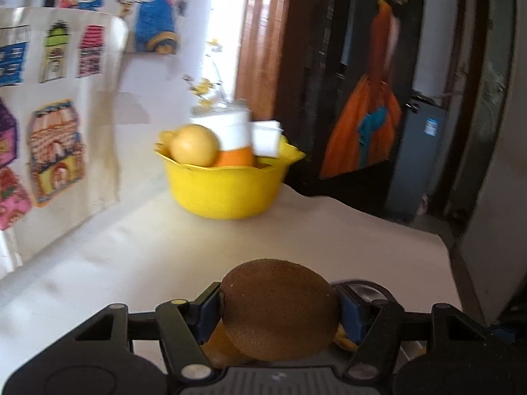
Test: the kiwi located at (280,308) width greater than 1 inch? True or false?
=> true
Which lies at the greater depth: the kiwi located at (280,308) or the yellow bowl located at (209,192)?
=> Comparing the kiwi located at (280,308) with the yellow bowl located at (209,192), the object at greater depth is the yellow bowl.
